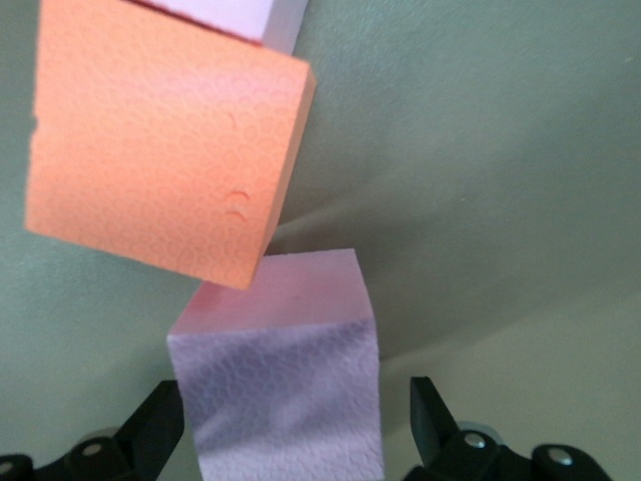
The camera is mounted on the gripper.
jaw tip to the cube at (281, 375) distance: 58 mm
